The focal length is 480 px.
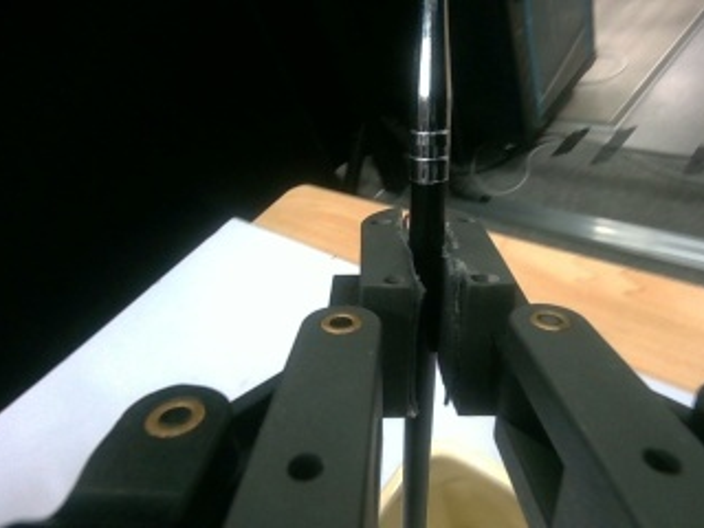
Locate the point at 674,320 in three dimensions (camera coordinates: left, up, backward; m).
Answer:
(-0.234, -0.041, -0.331)

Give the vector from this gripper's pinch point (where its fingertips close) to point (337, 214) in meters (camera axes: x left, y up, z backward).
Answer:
(0.032, 0.067, -0.476)

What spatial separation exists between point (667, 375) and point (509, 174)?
52.25 inches

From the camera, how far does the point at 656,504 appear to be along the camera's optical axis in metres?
0.043

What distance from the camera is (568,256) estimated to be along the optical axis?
40.9 cm

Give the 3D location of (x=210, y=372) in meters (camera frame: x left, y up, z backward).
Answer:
(0.127, -0.098, -0.441)

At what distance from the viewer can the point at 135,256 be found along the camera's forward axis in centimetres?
95.5

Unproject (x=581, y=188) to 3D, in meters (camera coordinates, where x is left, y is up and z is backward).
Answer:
(-0.683, 0.226, -1.374)

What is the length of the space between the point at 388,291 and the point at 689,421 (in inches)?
1.85

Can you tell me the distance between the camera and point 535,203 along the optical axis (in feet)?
4.589

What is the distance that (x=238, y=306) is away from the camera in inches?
19.47

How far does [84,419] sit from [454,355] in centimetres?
47.7

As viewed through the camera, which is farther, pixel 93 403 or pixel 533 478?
pixel 93 403

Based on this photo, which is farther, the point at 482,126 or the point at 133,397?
the point at 482,126

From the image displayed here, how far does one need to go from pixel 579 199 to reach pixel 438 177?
1415 mm

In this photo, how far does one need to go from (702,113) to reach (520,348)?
1.770 meters

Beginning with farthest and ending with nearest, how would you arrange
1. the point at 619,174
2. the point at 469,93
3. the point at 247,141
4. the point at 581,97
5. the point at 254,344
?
the point at 581,97
the point at 469,93
the point at 619,174
the point at 247,141
the point at 254,344

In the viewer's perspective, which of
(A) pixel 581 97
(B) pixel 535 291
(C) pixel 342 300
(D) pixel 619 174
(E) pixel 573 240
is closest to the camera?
(C) pixel 342 300

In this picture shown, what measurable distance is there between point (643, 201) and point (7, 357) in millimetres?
1470

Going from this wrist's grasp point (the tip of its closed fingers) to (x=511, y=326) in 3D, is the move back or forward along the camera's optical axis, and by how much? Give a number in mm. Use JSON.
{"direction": "back", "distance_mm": 38}

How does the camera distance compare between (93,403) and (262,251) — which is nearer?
(93,403)

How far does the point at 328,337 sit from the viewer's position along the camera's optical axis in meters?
0.073

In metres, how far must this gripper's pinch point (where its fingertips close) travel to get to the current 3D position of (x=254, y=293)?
0.407

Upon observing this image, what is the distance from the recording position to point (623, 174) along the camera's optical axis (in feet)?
4.425

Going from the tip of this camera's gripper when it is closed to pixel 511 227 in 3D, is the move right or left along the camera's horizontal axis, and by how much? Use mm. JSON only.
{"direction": "right", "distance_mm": 450}

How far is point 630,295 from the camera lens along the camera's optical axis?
0.358 meters

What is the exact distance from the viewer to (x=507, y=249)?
0.442 m
